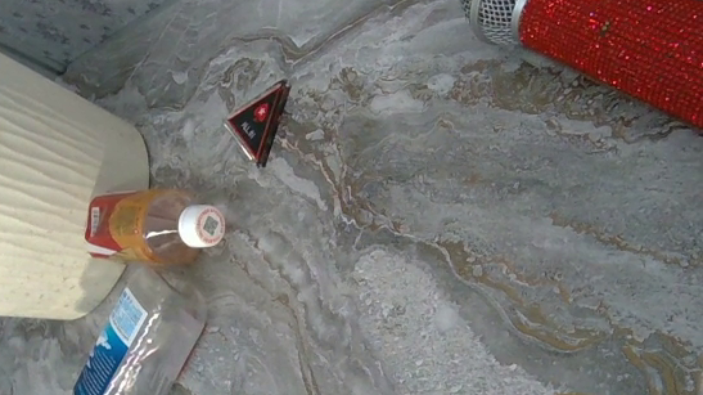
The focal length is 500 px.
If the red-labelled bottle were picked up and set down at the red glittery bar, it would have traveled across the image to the right.
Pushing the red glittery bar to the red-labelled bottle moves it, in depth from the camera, farther
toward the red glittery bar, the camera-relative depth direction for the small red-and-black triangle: closer
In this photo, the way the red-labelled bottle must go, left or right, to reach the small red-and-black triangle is right.
